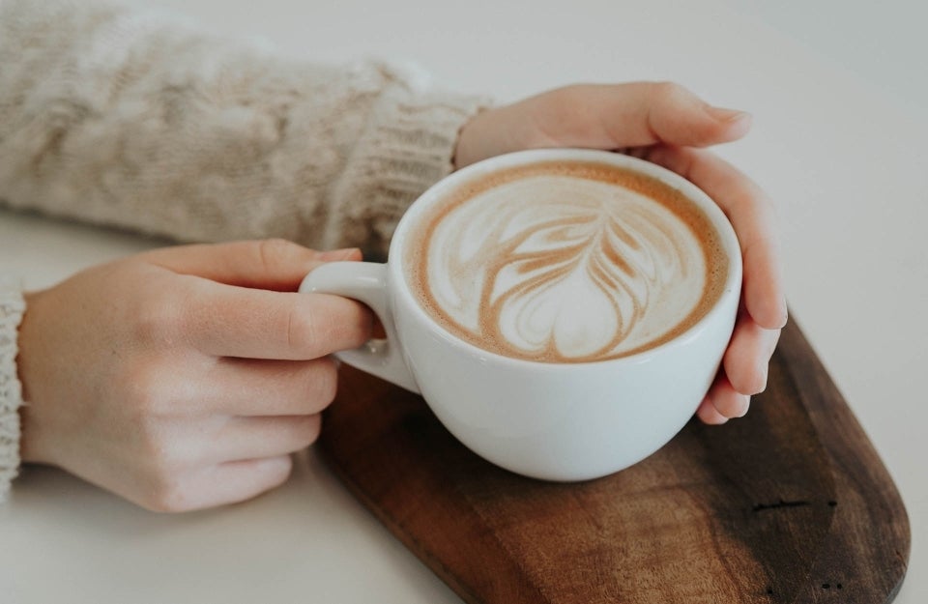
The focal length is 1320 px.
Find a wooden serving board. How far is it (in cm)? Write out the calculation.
Position in the image: (644, 512)
Endpoints: (349, 488), (905, 512)
Size in the image = √((905 − 349)² + (512 − 488)²) = 557 px
True size ≈ 15.9 cm
Depth = focal length × true size ÷ size in the image = 1320 × 15.9 ÷ 557 = 37.7 cm
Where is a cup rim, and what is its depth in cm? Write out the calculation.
Position in the image: (572, 157)
Endpoints: (390, 244), (738, 246)
Size in the image = √((738 − 390)² + (246 − 244)²) = 348 px
True size ≈ 10.3 cm
Depth = focal length × true size ÷ size in the image = 1320 × 10.3 ÷ 348 = 39.1 cm
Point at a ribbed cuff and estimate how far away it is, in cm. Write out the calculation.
Position in the image: (395, 163)
Endpoints: (328, 248), (446, 94)
Size in the image = √((446 − 328)² + (248 − 94)²) = 194 px
True size ≈ 7.0 cm
Depth = focal length × true size ÷ size in the image = 1320 × 7.0 ÷ 194 = 47.6 cm
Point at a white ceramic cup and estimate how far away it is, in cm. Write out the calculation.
Position in the image: (528, 389)
Endpoints: (300, 289), (706, 389)
Size in the image = √((706 − 300)² + (389 − 289)²) = 418 px
True size ≈ 11.4 cm
Depth = focal length × true size ÷ size in the image = 1320 × 11.4 ÷ 418 = 36.0 cm
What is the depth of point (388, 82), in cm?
49.0
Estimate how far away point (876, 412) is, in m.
0.42
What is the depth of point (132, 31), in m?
0.51
